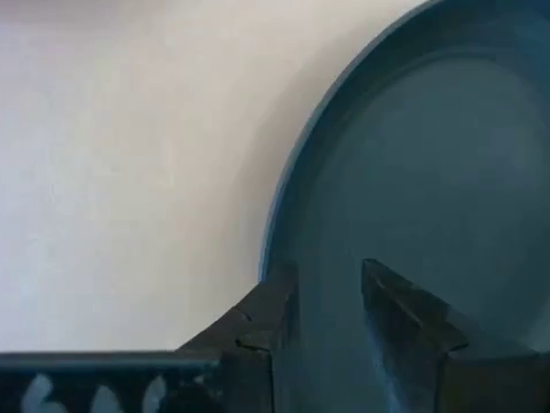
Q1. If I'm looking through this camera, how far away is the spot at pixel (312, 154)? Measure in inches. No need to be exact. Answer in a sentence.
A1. The distance between the lens and the spot at pixel (312, 154) is 6 inches.

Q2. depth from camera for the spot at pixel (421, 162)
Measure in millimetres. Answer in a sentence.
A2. Looking through the camera, the spot at pixel (421, 162) is about 171 millimetres away.

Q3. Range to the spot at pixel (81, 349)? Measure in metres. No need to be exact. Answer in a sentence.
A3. From where the picture was taken, the spot at pixel (81, 349) is about 0.15 metres away.

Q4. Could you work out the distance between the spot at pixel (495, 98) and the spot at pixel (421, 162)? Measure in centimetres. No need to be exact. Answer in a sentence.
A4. In the real scene, the spot at pixel (495, 98) and the spot at pixel (421, 162) are separated by 5 centimetres, point to point.

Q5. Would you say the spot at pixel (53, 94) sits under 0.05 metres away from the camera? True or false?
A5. False.

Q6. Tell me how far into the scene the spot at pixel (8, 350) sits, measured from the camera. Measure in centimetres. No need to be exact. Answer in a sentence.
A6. The z-distance from the camera to the spot at pixel (8, 350) is 14 centimetres.

